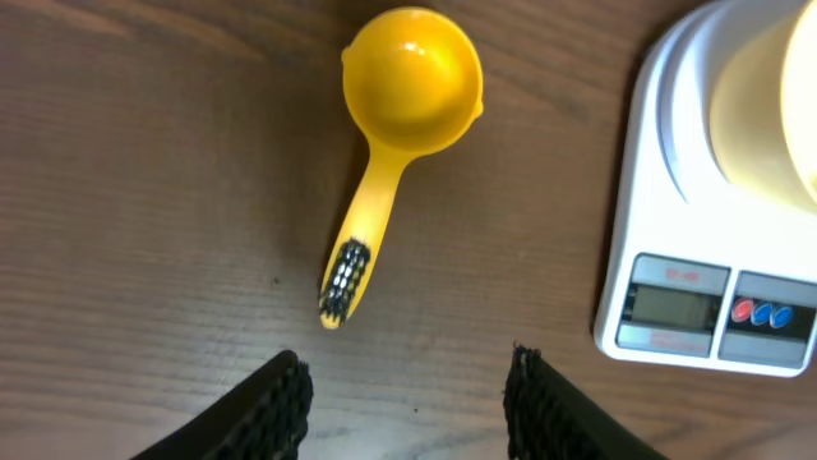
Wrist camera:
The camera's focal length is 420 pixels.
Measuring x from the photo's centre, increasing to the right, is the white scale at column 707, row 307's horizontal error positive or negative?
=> positive
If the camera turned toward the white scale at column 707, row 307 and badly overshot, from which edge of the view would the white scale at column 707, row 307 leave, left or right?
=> left
